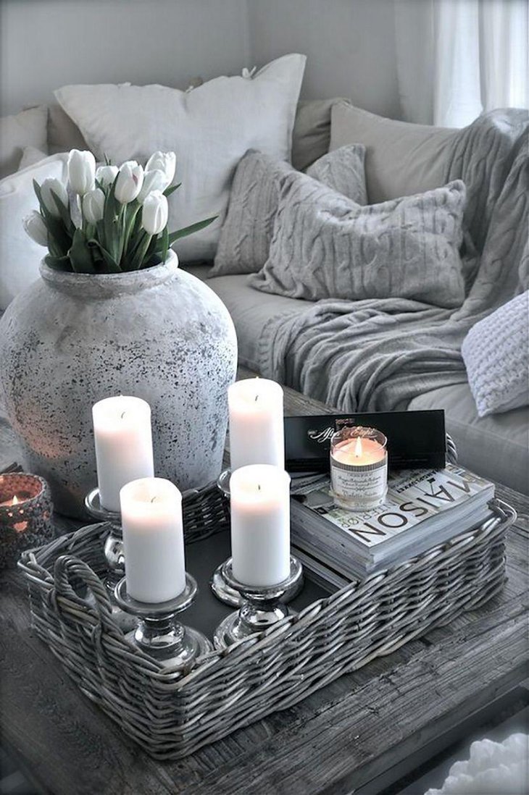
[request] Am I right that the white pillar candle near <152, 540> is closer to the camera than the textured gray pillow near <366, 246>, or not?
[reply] Yes.
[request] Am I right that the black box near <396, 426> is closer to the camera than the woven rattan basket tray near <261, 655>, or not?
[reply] No.
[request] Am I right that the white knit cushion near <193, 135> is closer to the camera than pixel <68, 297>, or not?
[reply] No.
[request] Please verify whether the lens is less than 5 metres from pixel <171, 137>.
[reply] Yes.
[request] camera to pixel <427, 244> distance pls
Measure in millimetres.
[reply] 3140
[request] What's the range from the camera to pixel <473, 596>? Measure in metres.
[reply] 1.871
